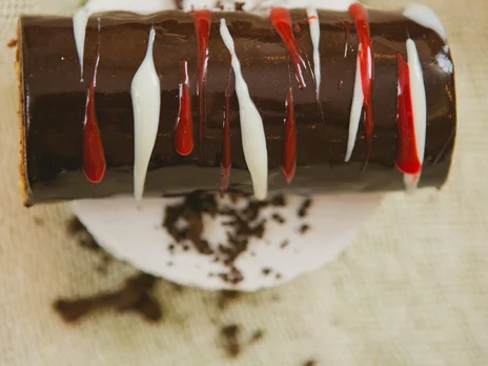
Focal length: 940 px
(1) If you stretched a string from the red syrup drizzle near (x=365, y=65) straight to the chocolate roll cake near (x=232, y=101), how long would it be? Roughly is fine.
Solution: 7 cm
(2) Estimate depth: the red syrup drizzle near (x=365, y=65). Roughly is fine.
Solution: 46 cm
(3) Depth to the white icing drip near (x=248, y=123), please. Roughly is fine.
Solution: 45 cm
